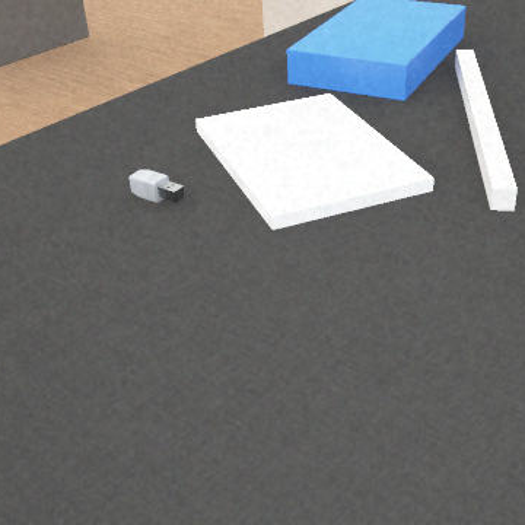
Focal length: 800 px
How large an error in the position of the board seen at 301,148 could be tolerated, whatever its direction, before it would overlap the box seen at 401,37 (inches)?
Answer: ~0.9 inches
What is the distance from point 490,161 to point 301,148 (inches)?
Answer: ~4.3 inches
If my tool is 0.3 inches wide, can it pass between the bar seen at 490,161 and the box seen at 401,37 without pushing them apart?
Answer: yes
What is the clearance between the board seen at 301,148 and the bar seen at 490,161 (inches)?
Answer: ~1.1 inches
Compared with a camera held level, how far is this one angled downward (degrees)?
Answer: ~34°
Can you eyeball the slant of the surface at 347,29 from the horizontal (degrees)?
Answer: ~0°
